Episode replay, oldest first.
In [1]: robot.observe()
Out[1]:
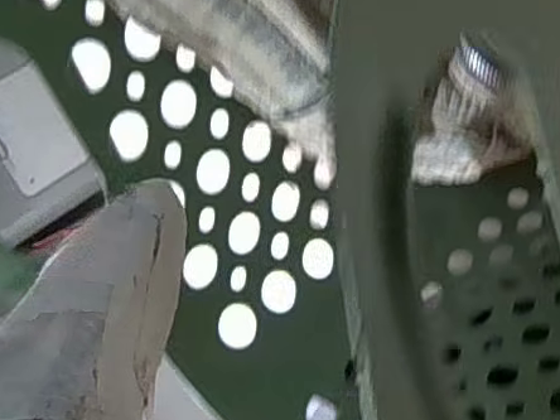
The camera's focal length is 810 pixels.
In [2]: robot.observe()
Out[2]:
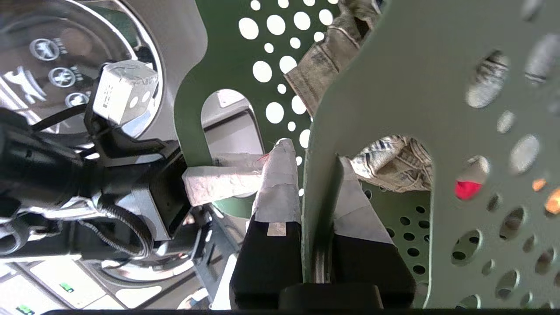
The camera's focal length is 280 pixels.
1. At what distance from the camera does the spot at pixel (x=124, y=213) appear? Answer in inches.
8.3 in
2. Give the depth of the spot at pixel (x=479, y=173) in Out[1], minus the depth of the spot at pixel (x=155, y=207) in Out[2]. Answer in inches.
11.0 in
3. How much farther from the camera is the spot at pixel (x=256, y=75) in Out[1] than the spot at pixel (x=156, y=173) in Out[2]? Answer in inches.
6.7 in
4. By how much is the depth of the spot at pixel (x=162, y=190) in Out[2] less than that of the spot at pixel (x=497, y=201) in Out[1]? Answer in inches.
10.7 in
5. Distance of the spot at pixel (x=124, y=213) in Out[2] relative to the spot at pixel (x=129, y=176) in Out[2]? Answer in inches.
1.2 in
